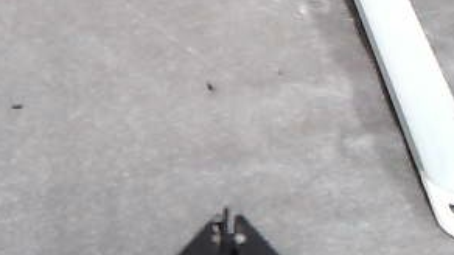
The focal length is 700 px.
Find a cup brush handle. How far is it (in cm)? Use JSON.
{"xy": [445, 154], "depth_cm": 22.5}
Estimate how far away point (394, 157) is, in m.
0.24
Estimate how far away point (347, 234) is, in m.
0.22
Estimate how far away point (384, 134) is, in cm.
24.9
